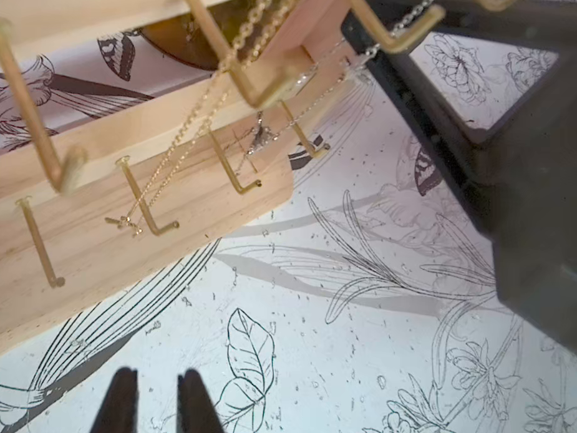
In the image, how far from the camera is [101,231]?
0.688 ft

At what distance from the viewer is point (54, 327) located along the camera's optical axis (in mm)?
199

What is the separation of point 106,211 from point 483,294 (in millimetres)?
260

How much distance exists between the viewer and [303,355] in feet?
0.869

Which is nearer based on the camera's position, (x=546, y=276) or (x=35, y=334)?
(x=546, y=276)

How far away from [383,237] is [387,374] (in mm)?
79

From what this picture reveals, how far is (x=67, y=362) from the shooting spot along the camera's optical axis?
0.199m

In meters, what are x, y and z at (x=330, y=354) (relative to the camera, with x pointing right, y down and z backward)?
(0.020, 0.073, -0.274)

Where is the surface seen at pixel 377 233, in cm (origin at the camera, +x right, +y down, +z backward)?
(5.4, 0.9, -31.5)

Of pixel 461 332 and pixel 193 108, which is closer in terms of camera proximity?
pixel 193 108

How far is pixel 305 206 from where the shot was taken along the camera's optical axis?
29.3cm

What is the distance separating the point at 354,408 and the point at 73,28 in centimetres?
25.2

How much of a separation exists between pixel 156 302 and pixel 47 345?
0.059m

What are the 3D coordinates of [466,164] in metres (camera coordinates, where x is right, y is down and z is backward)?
(0.053, -0.017, -0.154)

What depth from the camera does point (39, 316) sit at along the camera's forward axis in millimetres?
186

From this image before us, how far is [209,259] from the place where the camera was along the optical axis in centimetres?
25.0

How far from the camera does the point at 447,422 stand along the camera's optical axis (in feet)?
0.985

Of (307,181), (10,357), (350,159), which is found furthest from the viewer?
(350,159)

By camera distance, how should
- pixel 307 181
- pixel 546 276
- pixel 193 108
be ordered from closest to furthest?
pixel 546 276 → pixel 193 108 → pixel 307 181

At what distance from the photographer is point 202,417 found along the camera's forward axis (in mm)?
81

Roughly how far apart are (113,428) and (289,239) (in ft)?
0.687

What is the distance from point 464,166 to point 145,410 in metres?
0.175

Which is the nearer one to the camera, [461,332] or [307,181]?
[307,181]
